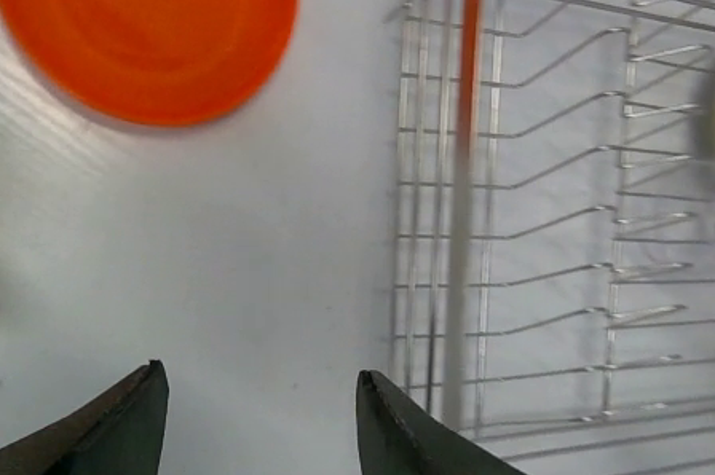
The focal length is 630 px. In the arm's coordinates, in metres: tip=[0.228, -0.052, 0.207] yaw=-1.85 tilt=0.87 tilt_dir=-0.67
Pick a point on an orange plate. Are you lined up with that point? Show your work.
Orange plate: pixel (157, 19)
Where the gripper would land, going straight down: (123, 305)
Gap right in the image ≈ 0.017 m
Gap up in the image ≈ 0.145 m
Image right, in the arm's axes = (cos(yaw), sin(yaw)) = (cos(-1.85), sin(-1.85)) = (-0.276, -0.961)
Image up, in the arm's axes = (-sin(yaw), cos(yaw)) = (0.961, -0.276)
Move = gap right × image right + gap up × image up = 0.017 × (-0.276, -0.961) + 0.145 × (0.961, -0.276) = (0.135, -0.056) m
Goal = tip + move = (0.228, -0.052) + (0.135, -0.056) = (0.363, -0.108) m
Length of the move = √(0.135² + (-0.056)²) = 0.146 m
Lined up (within 0.02 m)? 0.146 ≥ 0.02, so no
